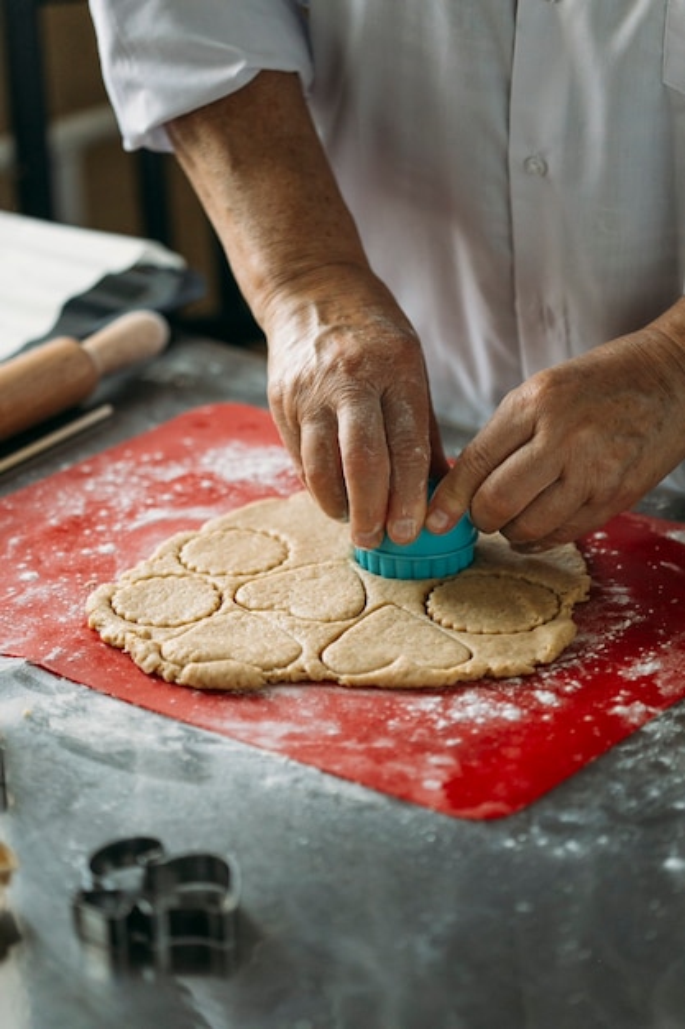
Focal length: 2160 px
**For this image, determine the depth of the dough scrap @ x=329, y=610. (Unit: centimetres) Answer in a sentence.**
The camera sees the dough scrap @ x=329, y=610 at a depth of 123 cm.

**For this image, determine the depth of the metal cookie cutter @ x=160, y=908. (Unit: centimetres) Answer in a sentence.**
The camera sees the metal cookie cutter @ x=160, y=908 at a depth of 98 cm.

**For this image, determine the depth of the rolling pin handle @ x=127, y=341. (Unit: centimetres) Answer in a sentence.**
The camera sees the rolling pin handle @ x=127, y=341 at a depth of 155 cm.

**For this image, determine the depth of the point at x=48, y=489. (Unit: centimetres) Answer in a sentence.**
The camera sees the point at x=48, y=489 at a depth of 141 cm.

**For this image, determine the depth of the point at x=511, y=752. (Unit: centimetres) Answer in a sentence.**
The camera sees the point at x=511, y=752 at a depth of 111 cm.

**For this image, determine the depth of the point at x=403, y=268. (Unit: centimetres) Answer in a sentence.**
The camera sees the point at x=403, y=268 at a depth of 147 cm.

